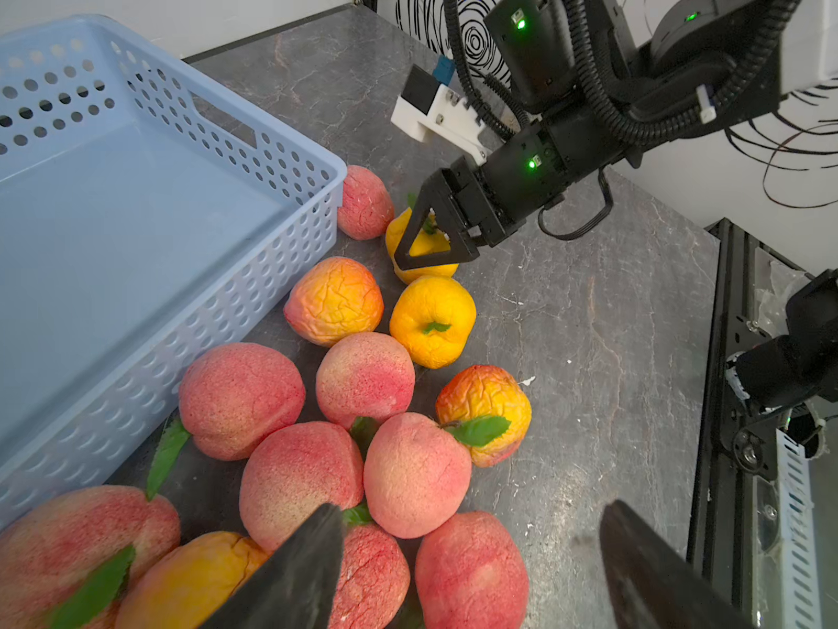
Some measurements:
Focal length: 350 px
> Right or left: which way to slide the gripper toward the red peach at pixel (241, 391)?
Left
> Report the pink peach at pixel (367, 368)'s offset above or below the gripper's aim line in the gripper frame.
Down: 0.046 m
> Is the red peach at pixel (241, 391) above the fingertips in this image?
Yes
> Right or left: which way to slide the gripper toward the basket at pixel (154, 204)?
Left
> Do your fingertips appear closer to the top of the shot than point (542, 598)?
Yes
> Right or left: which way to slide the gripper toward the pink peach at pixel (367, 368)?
Left
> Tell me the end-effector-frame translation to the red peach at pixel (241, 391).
Left: 0.137 m, then down: 0.044 m, then forward: 0.107 m
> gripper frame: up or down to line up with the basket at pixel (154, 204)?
Up
